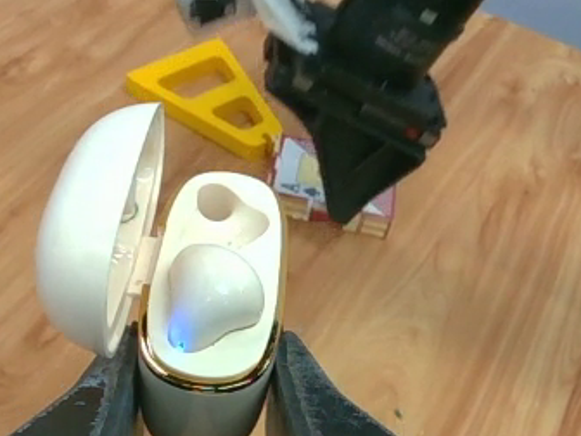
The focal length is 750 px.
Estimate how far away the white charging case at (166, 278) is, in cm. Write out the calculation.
True span: about 4.2 cm
Edges: (52, 192), (274, 360)
Span in pixels = sqrt((274 - 52)^2 + (360 - 192)^2) = 278 px
Depth = focal length * true span / span in pixels = 750 * 4.2 / 278 = 11.3 cm
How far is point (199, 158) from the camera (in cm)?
57.2
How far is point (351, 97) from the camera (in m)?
0.393
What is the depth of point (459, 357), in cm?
47.7
